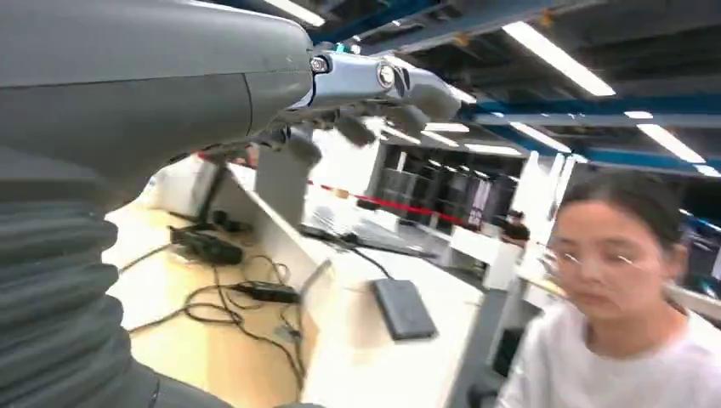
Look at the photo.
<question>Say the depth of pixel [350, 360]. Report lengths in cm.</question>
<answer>40.1 cm</answer>
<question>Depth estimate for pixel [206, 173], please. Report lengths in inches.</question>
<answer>51.8 in</answer>
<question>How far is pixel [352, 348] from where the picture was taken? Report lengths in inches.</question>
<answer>15.7 in</answer>
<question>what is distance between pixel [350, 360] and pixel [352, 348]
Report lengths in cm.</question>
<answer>1.6 cm</answer>
